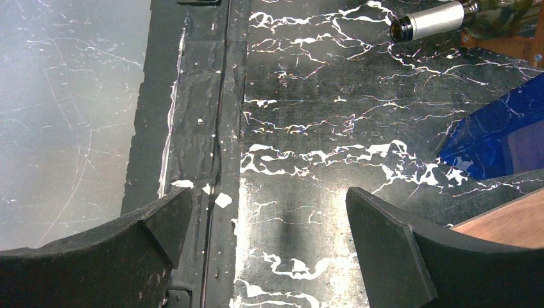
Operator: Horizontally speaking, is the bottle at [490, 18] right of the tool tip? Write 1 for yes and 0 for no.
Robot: 1
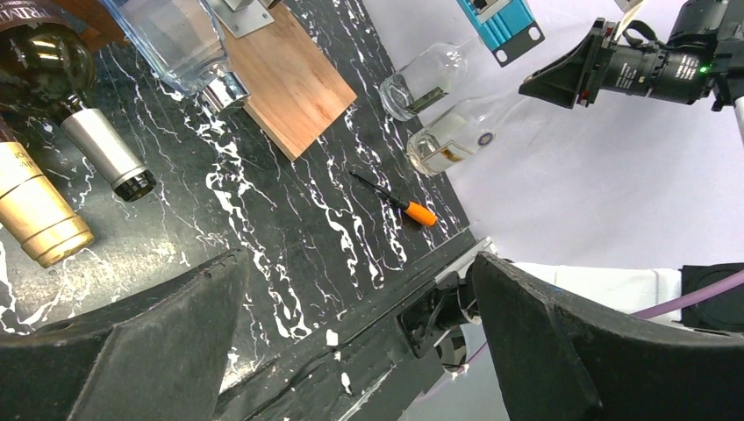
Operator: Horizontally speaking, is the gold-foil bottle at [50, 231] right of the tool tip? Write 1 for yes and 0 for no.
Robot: 0
